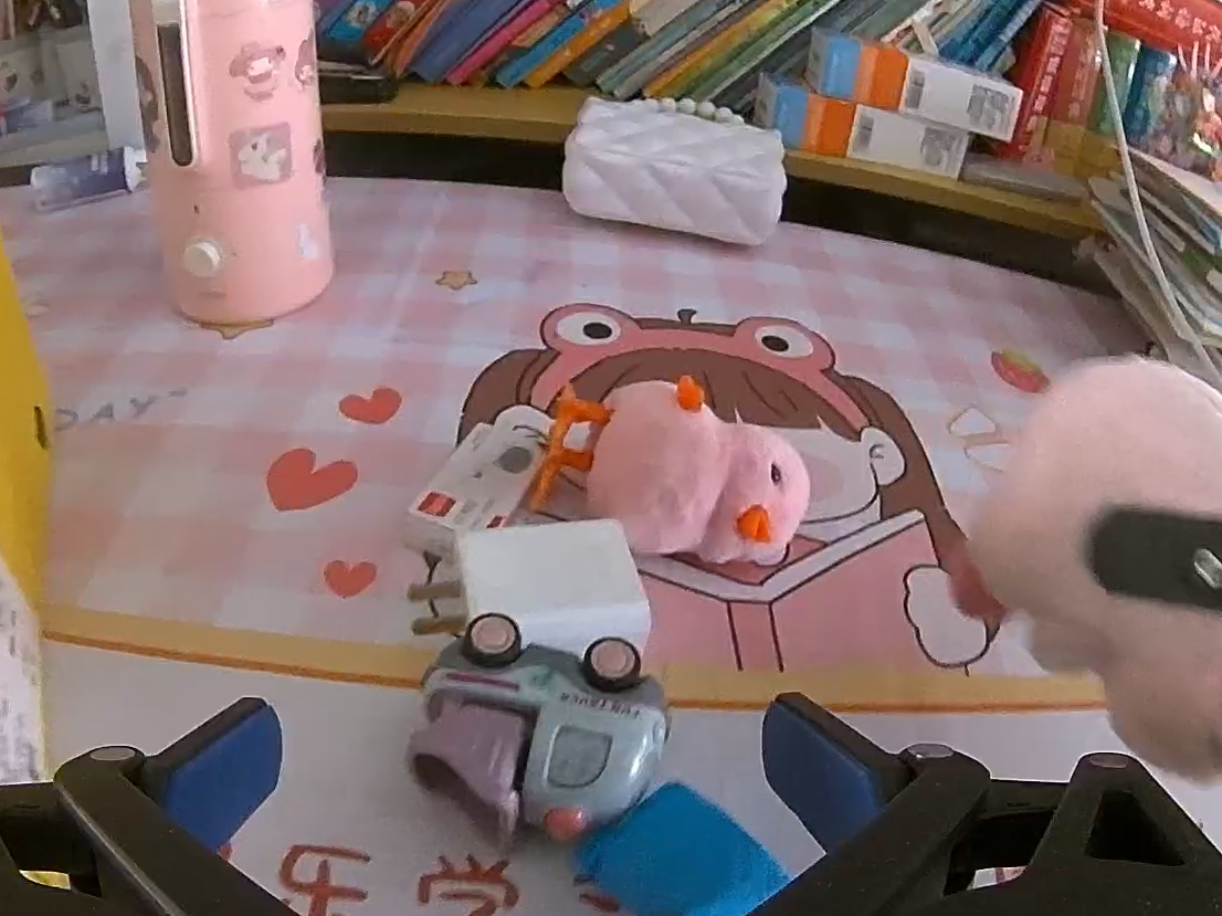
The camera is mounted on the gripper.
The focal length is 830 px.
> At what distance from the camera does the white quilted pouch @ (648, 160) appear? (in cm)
Its depth is about 41.4 centimeters.
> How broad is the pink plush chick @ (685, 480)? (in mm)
Best guess: 46 millimeters.
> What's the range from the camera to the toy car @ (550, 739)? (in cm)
Looks like 18.0 centimeters.
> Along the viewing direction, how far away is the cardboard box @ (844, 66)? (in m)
Approximately 0.446 meters.
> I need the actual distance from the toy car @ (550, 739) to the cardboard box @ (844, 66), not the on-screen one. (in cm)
Around 47.0 centimeters, point to point.
